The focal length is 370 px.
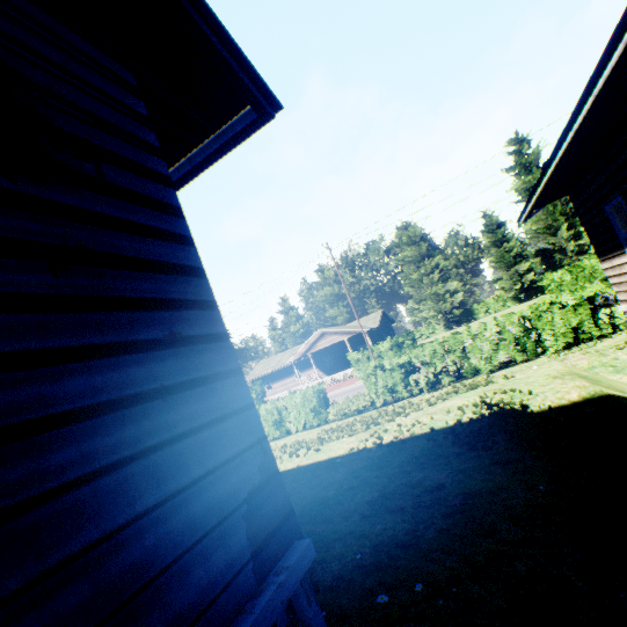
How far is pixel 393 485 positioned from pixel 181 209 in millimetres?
4000

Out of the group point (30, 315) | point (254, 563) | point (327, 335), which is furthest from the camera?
point (327, 335)

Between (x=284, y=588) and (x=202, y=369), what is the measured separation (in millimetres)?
1205

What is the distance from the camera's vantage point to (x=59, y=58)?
6.95 ft

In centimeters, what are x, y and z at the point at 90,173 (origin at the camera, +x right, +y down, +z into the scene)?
(-118, -73, 196)

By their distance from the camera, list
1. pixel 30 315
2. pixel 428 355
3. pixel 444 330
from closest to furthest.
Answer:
pixel 30 315 < pixel 428 355 < pixel 444 330

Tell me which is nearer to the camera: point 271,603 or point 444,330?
point 271,603

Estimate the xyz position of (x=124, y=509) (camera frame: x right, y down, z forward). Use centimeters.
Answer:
(-73, 76, 137)

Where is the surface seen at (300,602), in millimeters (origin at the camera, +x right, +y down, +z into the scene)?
(-75, 1675, 2046)

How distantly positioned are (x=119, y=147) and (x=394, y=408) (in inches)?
498

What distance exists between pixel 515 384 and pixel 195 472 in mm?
7348

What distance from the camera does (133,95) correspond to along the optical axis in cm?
263

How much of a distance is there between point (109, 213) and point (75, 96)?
29.5 inches

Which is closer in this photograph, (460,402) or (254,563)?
(254,563)

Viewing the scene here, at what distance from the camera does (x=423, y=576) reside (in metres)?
2.66

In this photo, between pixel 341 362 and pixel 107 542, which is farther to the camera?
pixel 341 362

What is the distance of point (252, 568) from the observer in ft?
5.86

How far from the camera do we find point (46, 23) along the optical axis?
2148 mm

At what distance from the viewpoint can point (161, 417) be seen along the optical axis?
1.70m

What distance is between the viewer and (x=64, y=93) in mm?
2035

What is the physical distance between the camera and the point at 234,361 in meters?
2.38

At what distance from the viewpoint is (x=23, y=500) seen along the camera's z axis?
111cm

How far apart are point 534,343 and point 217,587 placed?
47.2 ft
